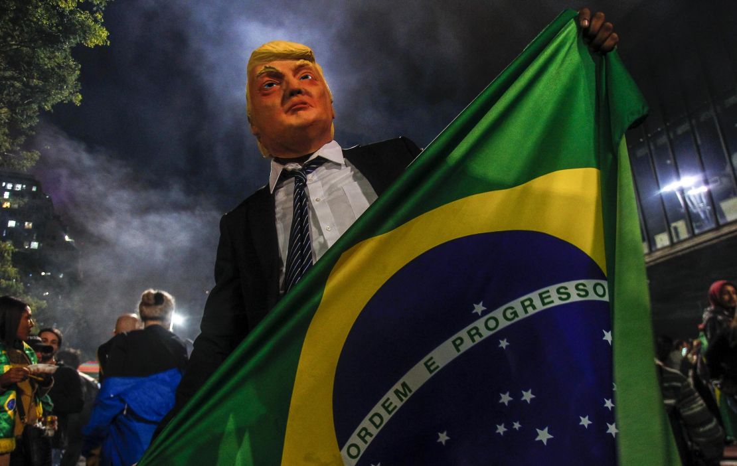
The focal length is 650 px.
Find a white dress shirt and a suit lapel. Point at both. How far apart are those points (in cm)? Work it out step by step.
White dress shirt: at (323, 201), depth ≈ 161.4 cm
Suit lapel: at (265, 239), depth ≈ 163.4 cm
Offset across the image ≈ 17.4 cm
Depth offset = 163.4 - 161.4 = 2.0 cm
Straight-line distance = √(offset across the image² + depth offset²) = √(17.4² + 2.0²) = 17.5 cm
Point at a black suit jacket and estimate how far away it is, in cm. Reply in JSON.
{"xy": [261, 263], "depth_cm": 161.5}
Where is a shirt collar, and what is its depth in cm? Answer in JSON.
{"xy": [322, 152], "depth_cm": 169.9}
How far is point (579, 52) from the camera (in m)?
1.546
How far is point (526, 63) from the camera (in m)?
1.526
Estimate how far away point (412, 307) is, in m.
1.316
